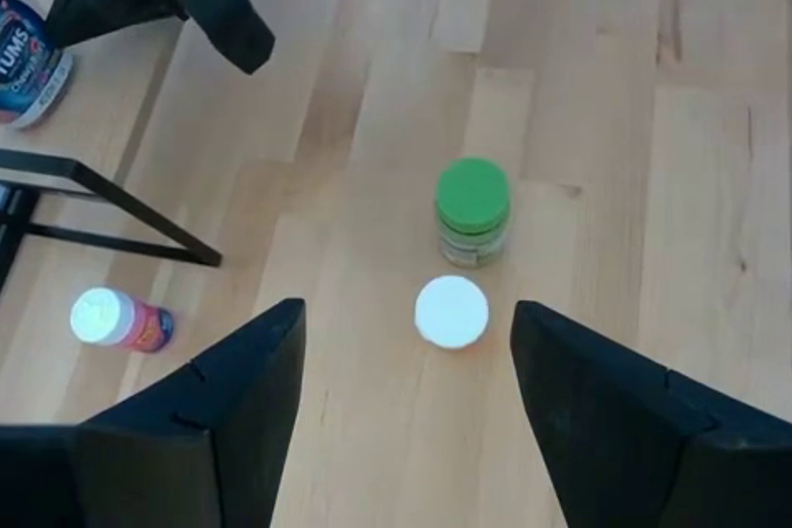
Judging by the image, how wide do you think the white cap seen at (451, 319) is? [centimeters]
4
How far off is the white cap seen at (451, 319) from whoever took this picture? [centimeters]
34
